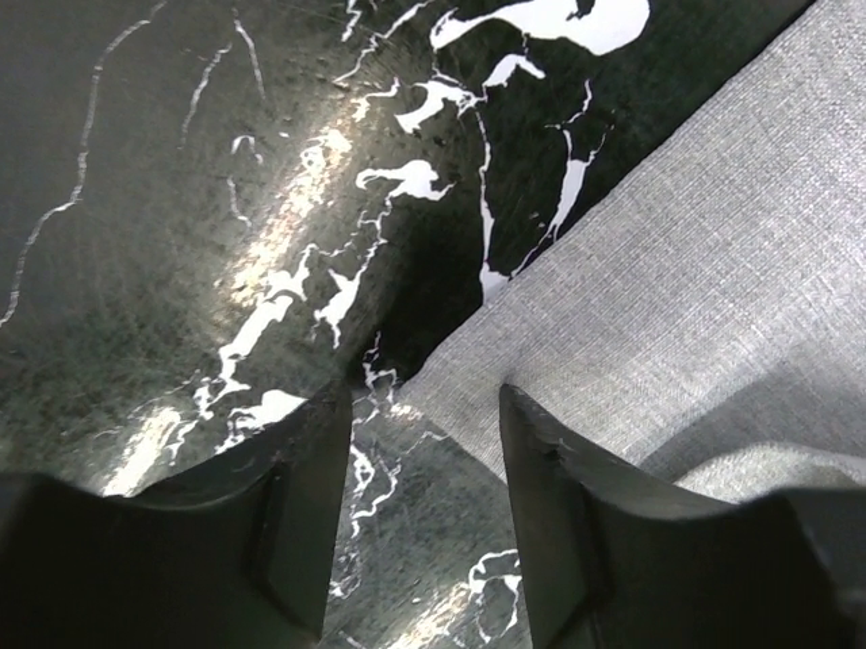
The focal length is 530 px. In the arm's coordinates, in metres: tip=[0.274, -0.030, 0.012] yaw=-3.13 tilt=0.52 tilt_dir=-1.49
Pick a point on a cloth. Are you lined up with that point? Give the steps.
Cloth: at (686, 330)
Where the gripper would land: (429, 388)
Gap right in the image ≈ 0.070 m
Gap up in the image ≈ 0.020 m
Image right, in the arm's axes = (cos(yaw), sin(yaw)) = (cos(-3.13), sin(-3.13)) = (-1.000, -0.012)
Image up, in the arm's axes = (-sin(yaw), cos(yaw)) = (0.012, -1.000)
Move = gap right * image right + gap up * image up = 0.070 * (-1.000, -0.012) + 0.020 * (0.012, -1.000) = (-0.070, -0.021) m
New position = tip + move = (0.274, -0.030) + (-0.070, -0.021) = (0.204, -0.051) m
Length of the move = sqrt((-0.070)^2 + (-0.021)^2) = 0.073 m
Lined up (within 0.02 m)? 0.073 >= 0.02, so no
